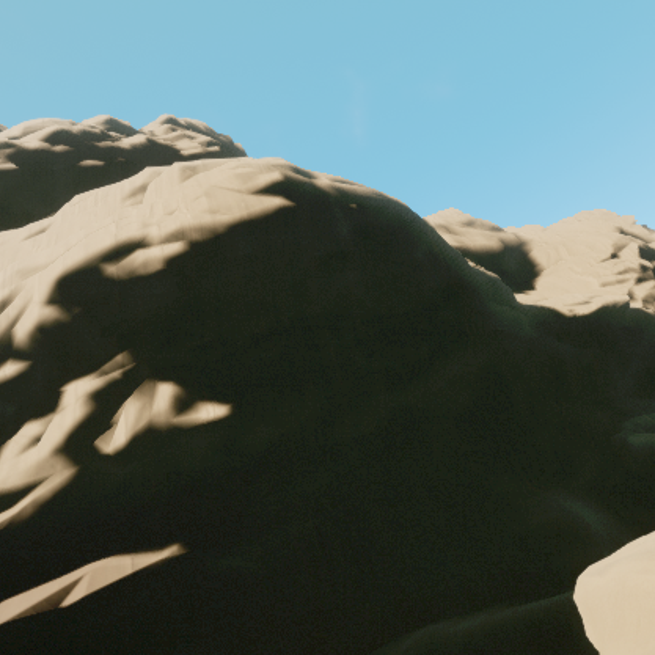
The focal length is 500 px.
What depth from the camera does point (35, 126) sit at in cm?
5249

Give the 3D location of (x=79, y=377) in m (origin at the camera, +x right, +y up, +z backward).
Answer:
(-11.91, -2.44, -25.90)

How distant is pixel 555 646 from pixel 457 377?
16194 mm

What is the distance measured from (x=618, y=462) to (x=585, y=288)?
30176 millimetres

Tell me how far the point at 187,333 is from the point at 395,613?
16.5m

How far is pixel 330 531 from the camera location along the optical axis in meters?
24.7

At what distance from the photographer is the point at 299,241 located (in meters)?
31.8

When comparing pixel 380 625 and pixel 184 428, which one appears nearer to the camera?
pixel 380 625

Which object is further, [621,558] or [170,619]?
[170,619]

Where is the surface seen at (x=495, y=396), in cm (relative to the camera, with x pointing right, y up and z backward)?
(1193, -486, -3436)

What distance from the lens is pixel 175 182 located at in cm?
3473

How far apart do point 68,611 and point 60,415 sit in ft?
28.1

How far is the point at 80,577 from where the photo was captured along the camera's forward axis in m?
20.6

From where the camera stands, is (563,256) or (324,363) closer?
(324,363)

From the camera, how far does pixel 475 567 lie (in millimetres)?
23529

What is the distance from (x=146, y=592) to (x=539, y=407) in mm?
26732

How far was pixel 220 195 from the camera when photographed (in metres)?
30.9

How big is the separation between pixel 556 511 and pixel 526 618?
5.90 metres

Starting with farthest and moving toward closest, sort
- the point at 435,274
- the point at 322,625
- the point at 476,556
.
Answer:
the point at 435,274 → the point at 476,556 → the point at 322,625

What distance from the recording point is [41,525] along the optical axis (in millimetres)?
22659

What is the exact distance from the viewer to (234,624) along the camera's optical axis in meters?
22.5

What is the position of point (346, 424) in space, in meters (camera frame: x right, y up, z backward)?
(1.18, -5.45, -28.22)

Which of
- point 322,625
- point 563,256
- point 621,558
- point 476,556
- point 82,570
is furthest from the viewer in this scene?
point 563,256
